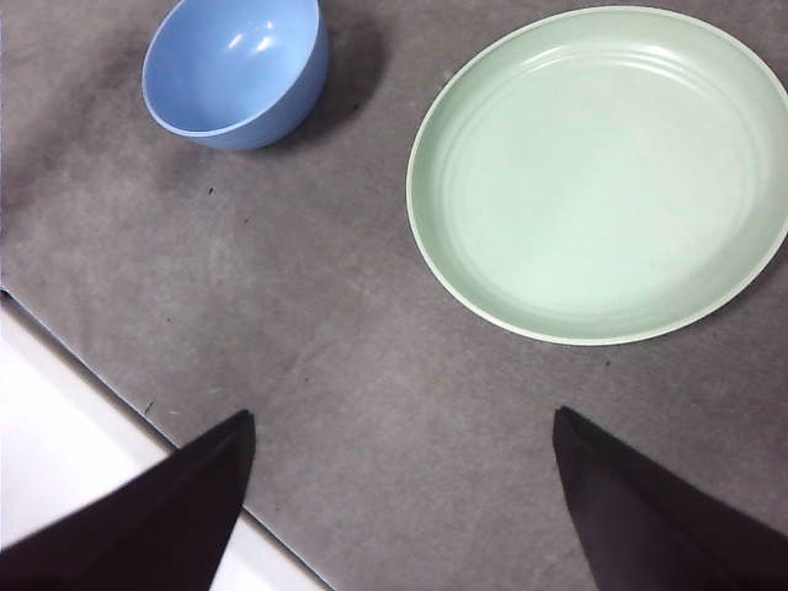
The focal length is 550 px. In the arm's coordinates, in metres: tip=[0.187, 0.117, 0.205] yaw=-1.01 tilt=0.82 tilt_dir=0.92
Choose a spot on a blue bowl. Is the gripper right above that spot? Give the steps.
Blue bowl: pixel (234, 70)
Going straight down, the gripper lands at: (528, 480)
Offset right in the picture ≈ -0.194 m
Offset up in the picture ≈ 0.298 m
Picture right, in the arm's axes = (cos(yaw), sin(yaw)) = (cos(-1.01), sin(-1.01)) = (0.532, -0.847)
Picture up, in the arm's axes = (-sin(yaw), cos(yaw)) = (0.847, 0.532)
Move = offset right × picture right + offset up × picture up = -0.194 × (0.532, -0.847) + 0.298 × (0.847, 0.532) = (0.149, 0.323) m
Target = tip + move = (0.187, 0.117) + (0.149, 0.323) = (0.336, 0.440) m
Length of the move = √(0.149² + 0.323²) = 0.356 m
Lined up (within 0.02 m)? 0.356 ≥ 0.02, so no
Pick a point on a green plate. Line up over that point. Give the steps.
Green plate: pixel (597, 169)
Going straight down, the gripper lands at: (528, 480)
Offset right in the picture ≈ 0.053 m
Offset up in the picture ≈ 0.170 m
Picture right, in the arm's axes = (cos(yaw), sin(yaw)) = (cos(-1.01), sin(-1.01)) = (0.532, -0.847)
Picture up, in the arm's axes = (-sin(yaw), cos(yaw)) = (0.847, 0.532)
Move = offset right × picture right + offset up × picture up = 0.053 × (0.532, -0.847) + 0.170 × (0.847, 0.532) = (0.172, 0.046) m
Target = tip + move = (0.187, 0.117) + (0.172, 0.046) = (0.359, 0.163) m
Length of the move = √(0.172² + 0.046²) = 0.178 m
Lined up to begin with (within 0.02 m)? 0.178 ≥ 0.02, so no
